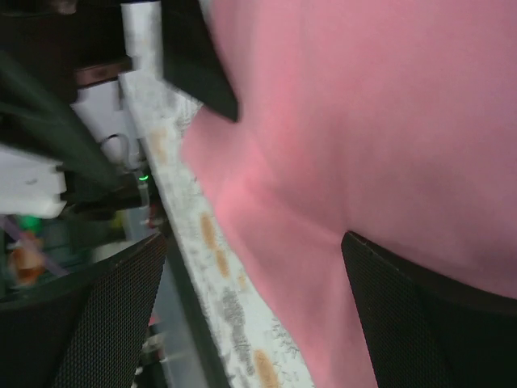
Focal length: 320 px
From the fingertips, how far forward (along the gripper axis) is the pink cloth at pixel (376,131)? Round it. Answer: Around 2 centimetres to go.
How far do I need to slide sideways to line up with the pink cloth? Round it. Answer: Close to 5 centimetres right.
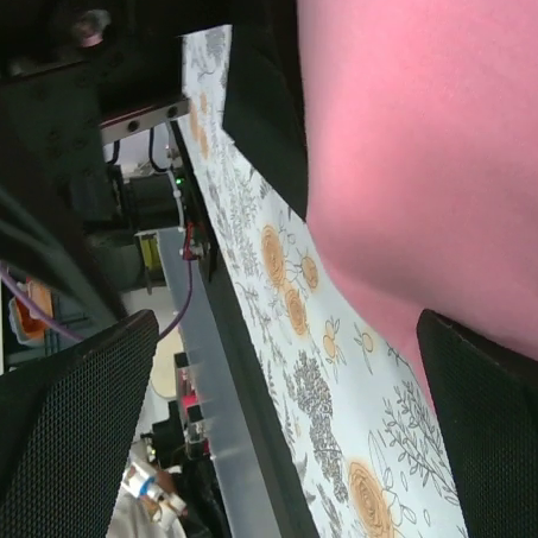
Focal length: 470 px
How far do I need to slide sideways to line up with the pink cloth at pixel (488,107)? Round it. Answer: Close to 4 centimetres right.
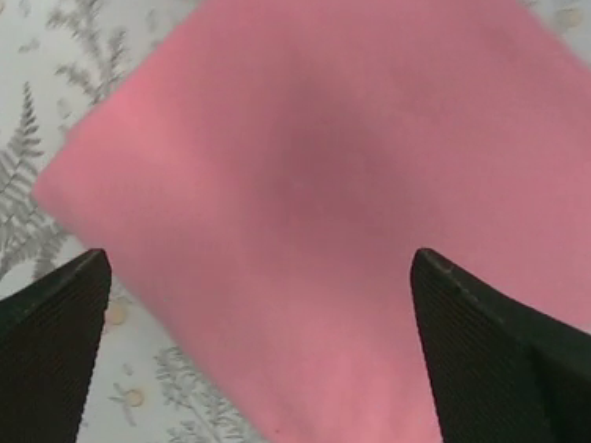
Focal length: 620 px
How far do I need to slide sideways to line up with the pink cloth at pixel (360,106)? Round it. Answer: Close to 4 centimetres right.
